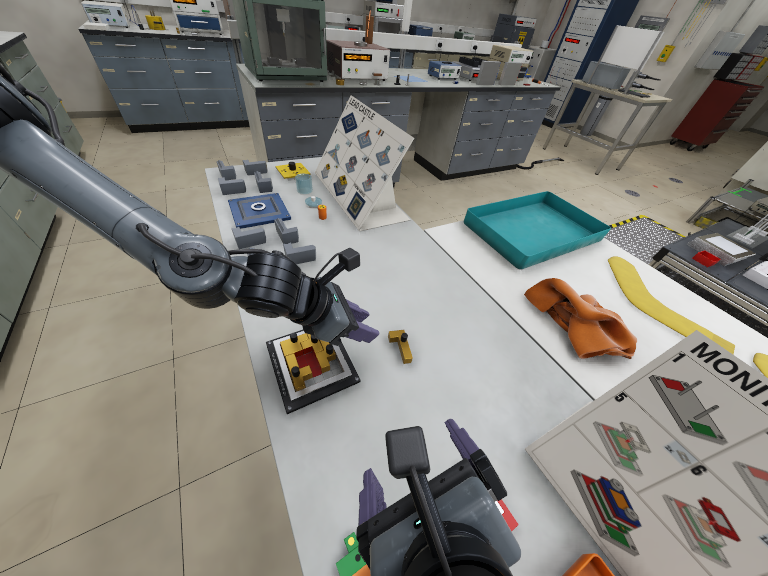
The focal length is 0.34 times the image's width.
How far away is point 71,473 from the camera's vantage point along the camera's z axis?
1089mm

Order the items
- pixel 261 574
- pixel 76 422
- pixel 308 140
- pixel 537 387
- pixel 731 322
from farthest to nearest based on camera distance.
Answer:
pixel 308 140, pixel 76 422, pixel 261 574, pixel 731 322, pixel 537 387

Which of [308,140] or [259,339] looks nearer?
[259,339]

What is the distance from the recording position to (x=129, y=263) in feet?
6.13

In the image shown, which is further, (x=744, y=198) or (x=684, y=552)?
(x=744, y=198)

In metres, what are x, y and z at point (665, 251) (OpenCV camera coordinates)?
(2.003, -0.260, 2.041)

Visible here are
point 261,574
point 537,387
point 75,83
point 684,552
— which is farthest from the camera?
point 75,83

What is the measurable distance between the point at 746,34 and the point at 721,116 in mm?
1041

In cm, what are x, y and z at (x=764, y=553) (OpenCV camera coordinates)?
(41.5, 28.9, 31.3)

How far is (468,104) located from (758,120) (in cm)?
908.5

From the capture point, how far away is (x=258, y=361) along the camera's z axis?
561 mm

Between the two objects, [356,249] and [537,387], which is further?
[356,249]

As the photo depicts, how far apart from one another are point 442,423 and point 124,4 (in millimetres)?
4980

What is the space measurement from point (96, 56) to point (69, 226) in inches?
78.89

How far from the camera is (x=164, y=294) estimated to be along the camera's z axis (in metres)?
1.72

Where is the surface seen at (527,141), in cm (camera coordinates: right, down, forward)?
(166.1, -169.5, 332.0)

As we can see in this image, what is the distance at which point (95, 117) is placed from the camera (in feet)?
11.37

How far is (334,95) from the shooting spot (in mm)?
2062

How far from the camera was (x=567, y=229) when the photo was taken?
102.7 centimetres

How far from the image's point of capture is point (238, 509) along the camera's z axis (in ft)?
3.49

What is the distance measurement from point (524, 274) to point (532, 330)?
0.21 m

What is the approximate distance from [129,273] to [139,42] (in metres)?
2.63

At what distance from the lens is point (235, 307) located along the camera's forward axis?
170.6cm
